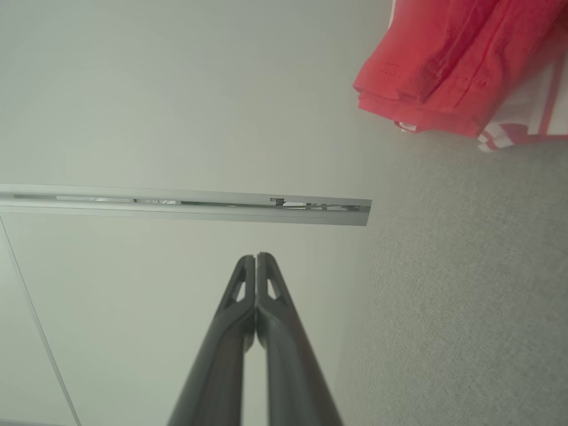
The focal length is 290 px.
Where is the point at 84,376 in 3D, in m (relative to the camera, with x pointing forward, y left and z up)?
(0.879, 0.677, -0.553)

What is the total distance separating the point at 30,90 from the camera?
2.025ft

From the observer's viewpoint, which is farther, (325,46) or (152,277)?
(152,277)

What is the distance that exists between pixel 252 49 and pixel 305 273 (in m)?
0.550

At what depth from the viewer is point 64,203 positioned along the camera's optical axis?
70.5 centimetres

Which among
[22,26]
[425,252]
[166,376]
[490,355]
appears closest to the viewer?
[490,355]

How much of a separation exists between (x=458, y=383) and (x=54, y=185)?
0.877m

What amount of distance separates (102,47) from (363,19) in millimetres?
547

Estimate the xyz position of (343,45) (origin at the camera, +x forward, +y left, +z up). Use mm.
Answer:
(642, -121, 345)

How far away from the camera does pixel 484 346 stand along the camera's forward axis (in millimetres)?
183

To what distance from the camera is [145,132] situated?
668mm

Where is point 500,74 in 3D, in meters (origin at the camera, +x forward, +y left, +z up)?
(0.160, -0.109, 0.070)

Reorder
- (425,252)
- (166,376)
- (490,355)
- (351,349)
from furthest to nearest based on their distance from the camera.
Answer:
(166,376)
(351,349)
(425,252)
(490,355)

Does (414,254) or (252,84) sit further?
(252,84)

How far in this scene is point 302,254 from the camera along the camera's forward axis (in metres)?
0.784

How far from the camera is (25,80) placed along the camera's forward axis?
0.610 m

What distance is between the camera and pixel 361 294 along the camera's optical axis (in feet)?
1.351

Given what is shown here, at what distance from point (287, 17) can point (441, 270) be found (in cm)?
59.4

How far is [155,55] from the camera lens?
621mm

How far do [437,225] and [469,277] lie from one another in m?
0.054

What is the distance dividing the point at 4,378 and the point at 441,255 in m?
1.408

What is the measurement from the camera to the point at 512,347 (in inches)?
6.51

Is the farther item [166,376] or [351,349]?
[166,376]
